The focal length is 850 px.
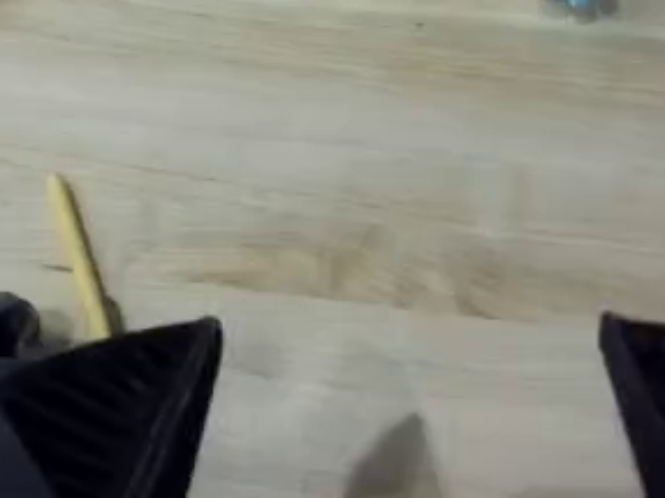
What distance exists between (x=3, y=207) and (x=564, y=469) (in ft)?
1.125

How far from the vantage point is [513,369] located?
43.6 centimetres

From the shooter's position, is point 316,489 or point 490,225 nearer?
point 316,489

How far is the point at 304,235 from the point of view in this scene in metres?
0.474

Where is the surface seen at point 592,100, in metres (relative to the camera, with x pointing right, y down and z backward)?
(0.150, -0.086, -0.482)

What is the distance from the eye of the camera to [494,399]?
0.432 metres

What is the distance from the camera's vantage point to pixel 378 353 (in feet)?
1.467

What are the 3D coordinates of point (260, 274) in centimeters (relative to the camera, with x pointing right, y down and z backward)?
(-3.9, 1.4, -47.0)

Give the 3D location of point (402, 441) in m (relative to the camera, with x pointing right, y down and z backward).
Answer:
(0.036, 0.099, -0.431)

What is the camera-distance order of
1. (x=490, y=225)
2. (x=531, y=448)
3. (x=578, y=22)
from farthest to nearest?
(x=578, y=22)
(x=490, y=225)
(x=531, y=448)

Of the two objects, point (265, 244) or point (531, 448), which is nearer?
point (531, 448)

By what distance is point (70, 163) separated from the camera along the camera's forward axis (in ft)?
1.662

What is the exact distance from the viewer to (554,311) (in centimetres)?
44.3

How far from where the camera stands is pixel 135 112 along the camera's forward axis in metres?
0.513

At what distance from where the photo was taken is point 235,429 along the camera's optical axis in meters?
0.443

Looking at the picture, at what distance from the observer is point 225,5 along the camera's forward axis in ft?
1.744

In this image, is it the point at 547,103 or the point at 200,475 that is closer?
the point at 200,475

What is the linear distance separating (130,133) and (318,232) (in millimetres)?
129

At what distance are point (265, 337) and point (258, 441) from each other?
0.055 m

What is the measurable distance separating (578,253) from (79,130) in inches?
11.67

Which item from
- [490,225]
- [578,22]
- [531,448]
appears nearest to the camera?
[531,448]

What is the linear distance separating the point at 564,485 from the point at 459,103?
0.726ft
